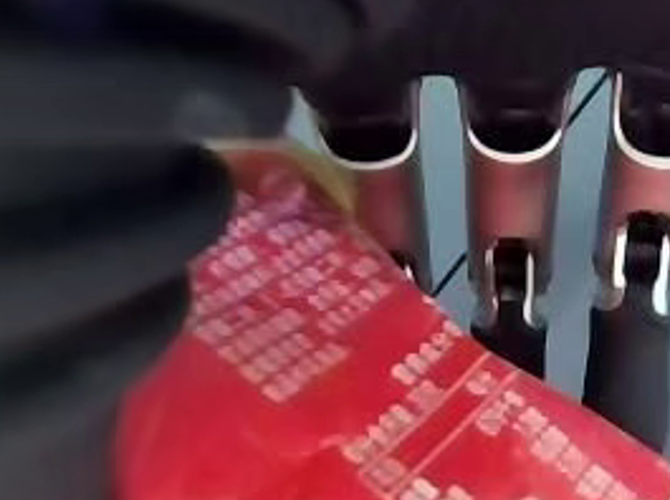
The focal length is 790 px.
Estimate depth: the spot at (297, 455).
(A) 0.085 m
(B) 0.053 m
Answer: (A) 0.085 m
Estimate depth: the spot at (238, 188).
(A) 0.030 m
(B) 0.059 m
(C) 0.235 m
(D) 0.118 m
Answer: (D) 0.118 m
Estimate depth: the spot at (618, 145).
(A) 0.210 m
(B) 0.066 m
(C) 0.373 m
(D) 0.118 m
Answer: (D) 0.118 m
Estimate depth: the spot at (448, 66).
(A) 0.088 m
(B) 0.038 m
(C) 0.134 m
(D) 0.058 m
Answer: (A) 0.088 m
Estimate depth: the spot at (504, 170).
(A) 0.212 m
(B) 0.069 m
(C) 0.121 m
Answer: (C) 0.121 m
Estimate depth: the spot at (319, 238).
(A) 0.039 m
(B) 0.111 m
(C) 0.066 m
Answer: (B) 0.111 m
